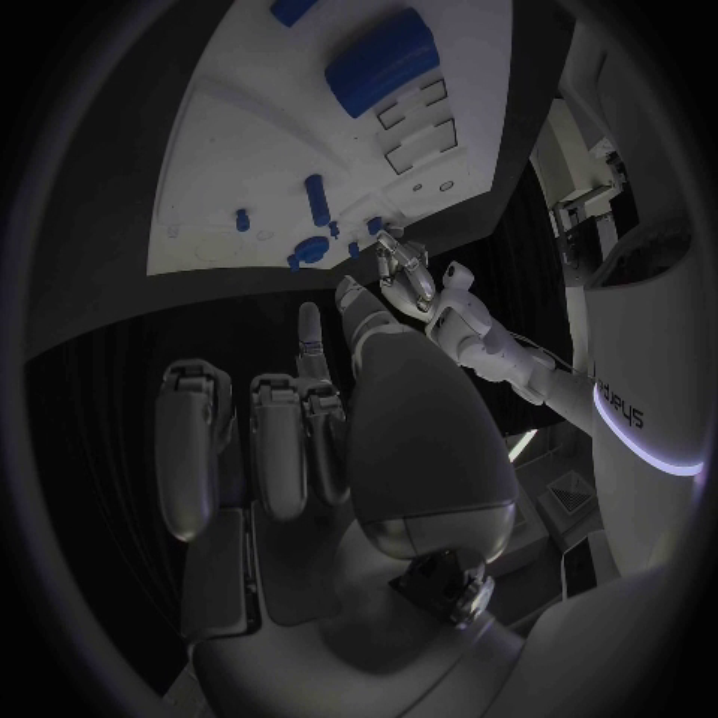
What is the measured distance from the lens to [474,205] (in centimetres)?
32.5

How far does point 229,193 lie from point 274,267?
0.757 ft

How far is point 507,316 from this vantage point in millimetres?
1000

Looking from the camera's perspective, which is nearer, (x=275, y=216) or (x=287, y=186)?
(x=287, y=186)

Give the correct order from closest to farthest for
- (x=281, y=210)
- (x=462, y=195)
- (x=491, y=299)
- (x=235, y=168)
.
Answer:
(x=235, y=168) < (x=281, y=210) < (x=462, y=195) < (x=491, y=299)

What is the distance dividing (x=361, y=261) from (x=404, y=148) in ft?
1.283

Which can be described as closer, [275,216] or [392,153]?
[392,153]

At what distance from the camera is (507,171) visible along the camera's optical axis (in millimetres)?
208

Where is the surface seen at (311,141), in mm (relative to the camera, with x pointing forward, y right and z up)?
(119, -34, 136)

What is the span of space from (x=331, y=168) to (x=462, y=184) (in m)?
0.218

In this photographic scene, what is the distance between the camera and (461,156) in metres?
0.172

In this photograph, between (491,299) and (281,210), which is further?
(491,299)

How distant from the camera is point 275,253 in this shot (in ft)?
0.975

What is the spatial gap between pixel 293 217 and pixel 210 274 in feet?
0.553

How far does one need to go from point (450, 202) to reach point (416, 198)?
0.094 metres

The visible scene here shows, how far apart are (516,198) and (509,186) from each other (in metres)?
1.118

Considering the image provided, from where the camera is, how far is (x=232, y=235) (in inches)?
7.79

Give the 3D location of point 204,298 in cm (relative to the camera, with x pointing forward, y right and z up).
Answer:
(32.2, -30.1, 9.5)

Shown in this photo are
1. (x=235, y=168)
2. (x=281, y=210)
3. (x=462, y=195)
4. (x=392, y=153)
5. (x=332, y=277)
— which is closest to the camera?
(x=235, y=168)

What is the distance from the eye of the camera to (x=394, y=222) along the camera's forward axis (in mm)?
322

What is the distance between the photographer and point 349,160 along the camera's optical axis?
0.523 ft

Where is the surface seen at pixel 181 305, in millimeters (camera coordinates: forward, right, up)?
(294, -338, 81)

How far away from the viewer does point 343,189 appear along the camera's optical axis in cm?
20.3
